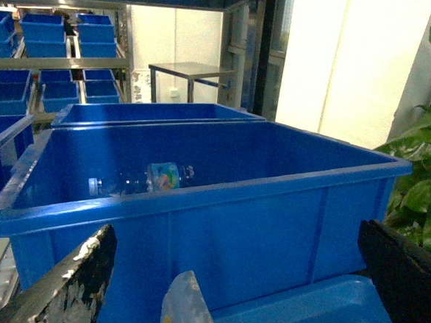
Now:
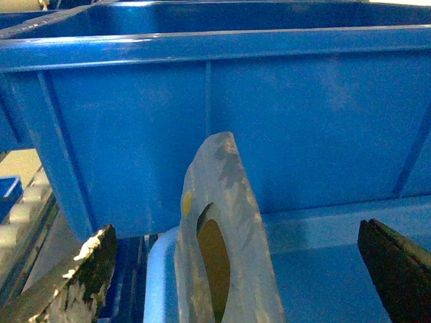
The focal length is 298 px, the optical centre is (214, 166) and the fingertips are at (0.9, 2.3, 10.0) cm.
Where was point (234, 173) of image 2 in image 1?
[199, 305]
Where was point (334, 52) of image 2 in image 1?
[252, 197]
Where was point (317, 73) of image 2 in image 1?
[244, 210]
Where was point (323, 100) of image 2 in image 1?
[250, 226]
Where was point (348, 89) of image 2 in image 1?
[265, 217]
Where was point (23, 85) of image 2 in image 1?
[27, 239]
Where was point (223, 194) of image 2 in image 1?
[194, 321]
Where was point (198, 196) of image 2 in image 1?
[175, 320]
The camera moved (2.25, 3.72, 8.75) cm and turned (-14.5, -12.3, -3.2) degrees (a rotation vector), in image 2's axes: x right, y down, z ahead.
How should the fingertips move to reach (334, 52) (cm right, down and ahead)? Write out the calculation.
In image 1: (252, 197)
Lens distortion: small
Corrected for the turn = (252, 197) rotated by (14.5, 12.3, 3.2) degrees = (321, 125)
Disparity in y = 125 - 52 = 73 px
Pixels from centre = 125 - 166 = -41 px
Depth = (focal length * move down - pixels from centre * move ahead) / disparity = (298 * 3.72 - (-41) * 8.75) / 73 = (1108.56 - (-358.75)) / 73 = 1467.31 / 73 = 20.1 cm
Right of the camera ~ 8.2 cm
Down from the camera ~ -7.8 cm
Offset = (right, down, depth) - fingertips = (8.2, -7.8, 20.1) - (0.9, 2.3, 10.0) = (7.3, -10.1, 10.1) cm
Between the fingers? no
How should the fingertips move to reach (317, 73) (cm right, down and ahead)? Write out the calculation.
In image 1: (244, 210)
Lens distortion: small
Corrected for the turn = (244, 210) rotated by (14.5, 12.3, 3.2) degrees = (311, 138)
Disparity in y = 138 - 73 = 65 px
Pixels from centre = 138 - 166 = -28 px
Depth = (focal length * move down - pixels from centre * move ahead) / disparity = (298 * 3.72 - (-28) * 8.75) / 65 = (1108.56 - (-245)) / 65 = 1353.56 / 65 = 20.8 cm
Right of the camera = (x - centre x) * depth / focal length = (317 - 214) * 20.8 / 298 = 7.2 cm
Down from the camera = (y - centre y) * depth / focal length = (73 - 166) * 20.8 / 298 = -6.5 cm
Offset = (right, down, depth) - fingertips = (7.2, -6.5, 20.8) - (0.9, 2.3, 10.0) = (6.3, -8.8, 10.8) cm
Between the fingers? no
